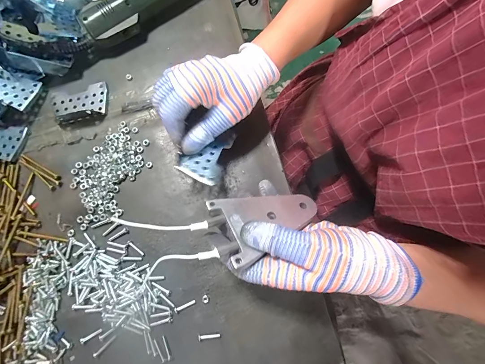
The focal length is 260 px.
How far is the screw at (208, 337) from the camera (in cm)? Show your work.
Edges: (198, 338), (221, 336)
Physical size ≈ 2.4 cm
Apparent size = √((221 − 198)² + (338 − 336)²) = 23 px
Distance from the camera = focal length × physical size / apparent size = 260 × 2.4 / 23 = 27.1 cm
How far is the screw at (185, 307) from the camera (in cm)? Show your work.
Edges: (174, 311), (196, 301)
Physical size ≈ 2.5 cm
Apparent size = √((196 − 174)² + (311 − 301)²) = 24 px
Distance from the camera = focal length × physical size / apparent size = 260 × 2.5 / 24 = 27.1 cm
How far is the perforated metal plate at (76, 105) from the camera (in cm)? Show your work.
Edges: (53, 109), (108, 95)
Physical size ≈ 7.0 cm
Apparent size = √((108 − 53)² + (109 − 95)²) = 57 px
Distance from the camera = focal length × physical size / apparent size = 260 × 7.0 / 57 = 31.9 cm
